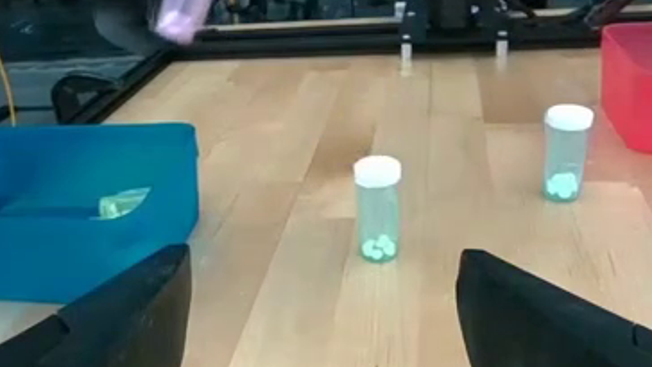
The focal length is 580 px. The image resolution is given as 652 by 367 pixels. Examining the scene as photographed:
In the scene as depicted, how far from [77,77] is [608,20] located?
619 millimetres

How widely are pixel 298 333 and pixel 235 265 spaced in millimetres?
76

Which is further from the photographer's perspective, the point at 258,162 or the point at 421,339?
the point at 258,162

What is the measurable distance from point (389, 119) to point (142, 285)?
1.603ft

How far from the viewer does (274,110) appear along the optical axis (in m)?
0.599

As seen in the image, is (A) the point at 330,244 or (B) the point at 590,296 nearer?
(B) the point at 590,296

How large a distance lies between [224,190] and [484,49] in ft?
1.360

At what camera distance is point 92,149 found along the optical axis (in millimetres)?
416

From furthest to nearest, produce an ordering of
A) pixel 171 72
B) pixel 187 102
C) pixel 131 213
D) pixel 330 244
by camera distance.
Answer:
pixel 171 72, pixel 187 102, pixel 330 244, pixel 131 213

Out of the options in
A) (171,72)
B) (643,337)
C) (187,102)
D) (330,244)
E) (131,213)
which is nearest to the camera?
(643,337)

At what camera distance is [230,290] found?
0.345 meters

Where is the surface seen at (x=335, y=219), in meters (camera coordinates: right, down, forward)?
(0.006, 0.025, 0.408)

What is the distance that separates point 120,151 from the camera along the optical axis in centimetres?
41.3

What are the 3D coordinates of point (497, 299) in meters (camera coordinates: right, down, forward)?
(0.026, 0.018, 0.092)

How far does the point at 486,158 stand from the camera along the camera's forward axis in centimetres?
47.6

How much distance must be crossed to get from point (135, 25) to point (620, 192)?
7.468ft

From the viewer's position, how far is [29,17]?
10.660 ft

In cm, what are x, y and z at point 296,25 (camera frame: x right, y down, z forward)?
(-4.5, -23.2, 85.0)

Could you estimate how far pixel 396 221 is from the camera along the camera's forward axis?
1.163 feet

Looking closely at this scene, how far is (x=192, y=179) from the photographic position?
393 millimetres

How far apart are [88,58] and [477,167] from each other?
10.917ft

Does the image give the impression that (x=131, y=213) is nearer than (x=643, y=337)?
No

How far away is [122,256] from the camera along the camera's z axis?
0.317 meters
